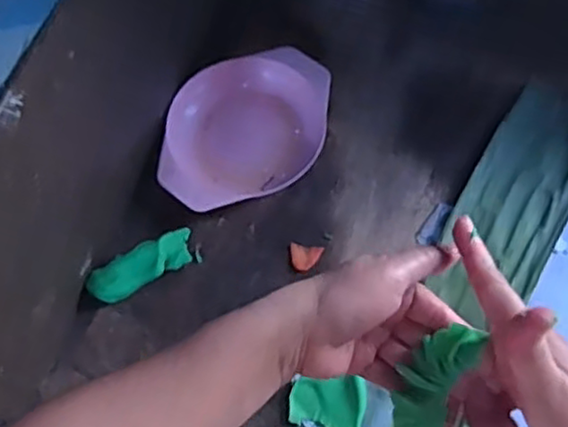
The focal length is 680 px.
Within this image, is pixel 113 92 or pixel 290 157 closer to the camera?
pixel 113 92

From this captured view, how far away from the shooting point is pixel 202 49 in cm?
67.5

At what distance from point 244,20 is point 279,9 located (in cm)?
4.2

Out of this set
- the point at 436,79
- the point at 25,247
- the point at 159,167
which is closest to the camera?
the point at 25,247

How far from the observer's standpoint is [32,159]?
45.7 cm

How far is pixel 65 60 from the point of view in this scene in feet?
1.503

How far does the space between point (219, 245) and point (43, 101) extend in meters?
0.227

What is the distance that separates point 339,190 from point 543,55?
0.793ft

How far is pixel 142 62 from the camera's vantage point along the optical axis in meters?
0.578

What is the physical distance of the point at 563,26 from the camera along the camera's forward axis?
0.665 meters

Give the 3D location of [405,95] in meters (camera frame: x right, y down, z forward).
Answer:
(0.121, -0.117, 0.689)

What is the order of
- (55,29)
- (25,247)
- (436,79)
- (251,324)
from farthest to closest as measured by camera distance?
(436,79), (25,247), (55,29), (251,324)

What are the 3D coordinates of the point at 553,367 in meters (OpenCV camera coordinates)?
(0.127, 0.073, 0.321)

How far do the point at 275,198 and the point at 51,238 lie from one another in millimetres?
214

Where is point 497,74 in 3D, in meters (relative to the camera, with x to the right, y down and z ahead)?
(0.212, -0.137, 0.686)

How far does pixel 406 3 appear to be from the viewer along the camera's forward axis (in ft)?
2.297

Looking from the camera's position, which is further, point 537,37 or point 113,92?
point 537,37

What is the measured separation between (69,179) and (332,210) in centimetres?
24.4

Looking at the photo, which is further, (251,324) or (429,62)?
(429,62)

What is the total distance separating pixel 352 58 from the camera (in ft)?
2.314

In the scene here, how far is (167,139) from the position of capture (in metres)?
0.641

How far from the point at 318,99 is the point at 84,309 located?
28.9cm

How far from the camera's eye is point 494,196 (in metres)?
0.633
